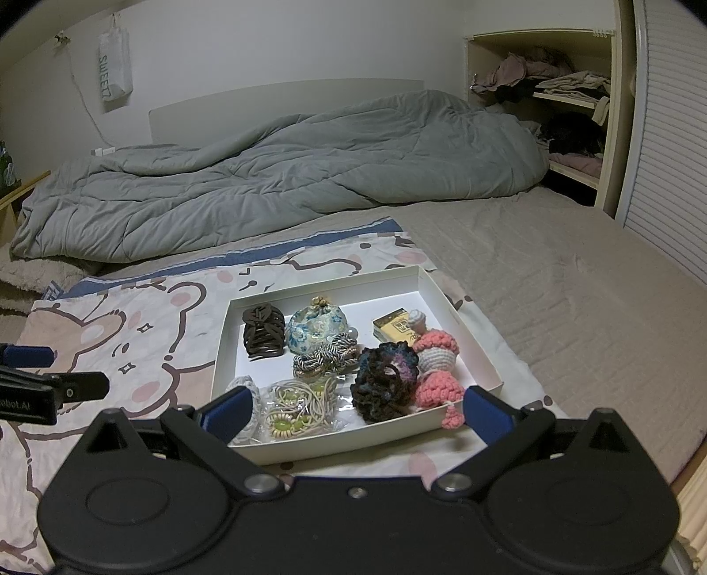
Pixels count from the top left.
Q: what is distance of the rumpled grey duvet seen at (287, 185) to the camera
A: 0.824 m
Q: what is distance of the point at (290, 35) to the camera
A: 0.935 m
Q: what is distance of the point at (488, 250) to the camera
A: 0.678 m
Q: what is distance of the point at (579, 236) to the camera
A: 0.702 m
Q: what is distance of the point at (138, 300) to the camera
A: 0.559 m
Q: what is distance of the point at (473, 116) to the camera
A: 1.029 m
